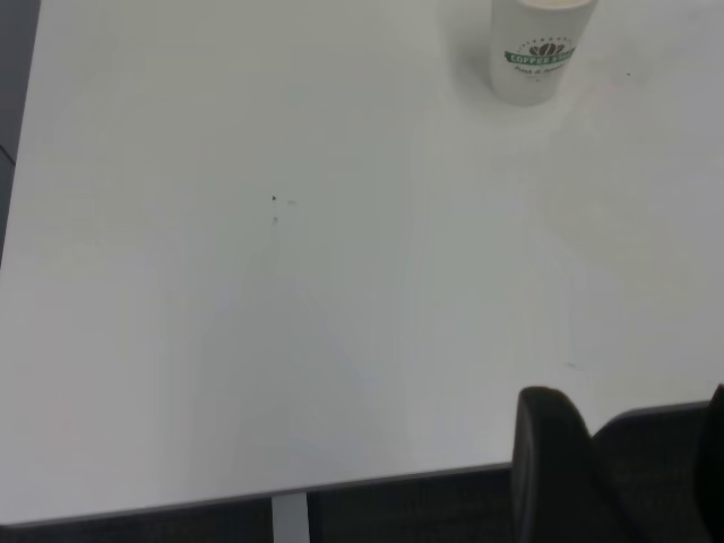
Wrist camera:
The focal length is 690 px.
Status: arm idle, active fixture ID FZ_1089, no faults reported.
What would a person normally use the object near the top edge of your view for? It is normally used for holding a drink, such as coffee.
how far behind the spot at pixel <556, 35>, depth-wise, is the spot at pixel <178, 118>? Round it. The additional distance from the camera to the spot at pixel <178, 118>, beyond the spot at pixel <556, 35>, is 9 centimeters.
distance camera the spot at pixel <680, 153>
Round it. The spot at pixel <680, 153> has a depth from the camera of 57 centimeters.
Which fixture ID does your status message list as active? FZ_1089
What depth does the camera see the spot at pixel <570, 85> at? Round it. The z-distance from the camera to the spot at pixel <570, 85> is 60 centimeters.
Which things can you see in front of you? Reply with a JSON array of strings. ["white tabletop", "paper cup", "black gripper fingers", "table leg"]
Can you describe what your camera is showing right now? A mostly bare white table with a few small dark marks is seen from above, with a printed paper cup near the top edge and black gripper fingers at the lower right.
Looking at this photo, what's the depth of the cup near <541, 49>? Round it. Along the camera's viewing axis, the cup near <541, 49> is 53 centimeters out.
